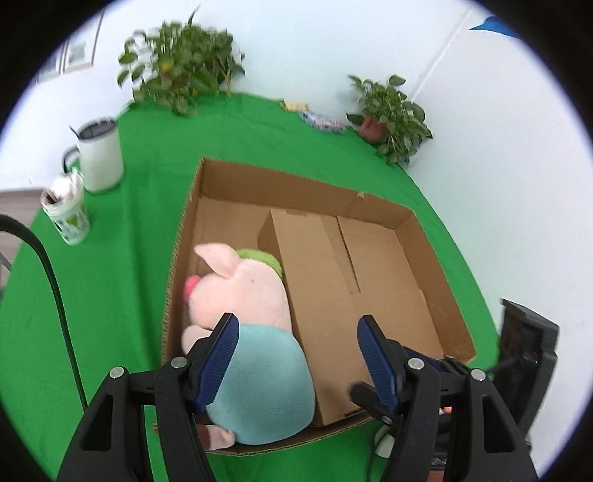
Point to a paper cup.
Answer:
[67, 211]

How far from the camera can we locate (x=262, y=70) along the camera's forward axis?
751 mm

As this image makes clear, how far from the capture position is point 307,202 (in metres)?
0.42

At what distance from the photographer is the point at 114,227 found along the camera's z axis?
0.845ft

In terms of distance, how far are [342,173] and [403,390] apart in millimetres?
636

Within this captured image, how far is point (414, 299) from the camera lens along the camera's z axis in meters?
0.40

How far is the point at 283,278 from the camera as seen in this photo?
24.7cm

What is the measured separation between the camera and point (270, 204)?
40.7cm

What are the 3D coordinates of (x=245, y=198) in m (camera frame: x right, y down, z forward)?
(-0.092, -0.100, 0.385)

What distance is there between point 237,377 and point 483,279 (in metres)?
0.82

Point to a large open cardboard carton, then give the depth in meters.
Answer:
(437, 297), 0.378 meters

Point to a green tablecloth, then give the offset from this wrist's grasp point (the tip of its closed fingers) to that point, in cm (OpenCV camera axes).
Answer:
[111, 289], offset (-23.3, 0.8, 8.2)

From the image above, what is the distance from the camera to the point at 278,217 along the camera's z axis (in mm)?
293

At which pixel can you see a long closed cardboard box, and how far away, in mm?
(315, 297), 243 mm

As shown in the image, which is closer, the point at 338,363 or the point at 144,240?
the point at 338,363

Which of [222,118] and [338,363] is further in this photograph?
[222,118]

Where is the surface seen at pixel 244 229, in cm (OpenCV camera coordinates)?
(-8.5, -4.1, 35.4)

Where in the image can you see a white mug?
(100, 156)

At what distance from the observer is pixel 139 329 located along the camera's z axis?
8.09 inches

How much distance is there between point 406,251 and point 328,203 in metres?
0.21

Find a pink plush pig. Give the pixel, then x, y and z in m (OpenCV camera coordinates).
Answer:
(237, 297), at (-0.049, 0.034, 0.180)

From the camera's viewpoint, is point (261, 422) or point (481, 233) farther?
point (481, 233)

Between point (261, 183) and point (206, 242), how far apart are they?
137 mm
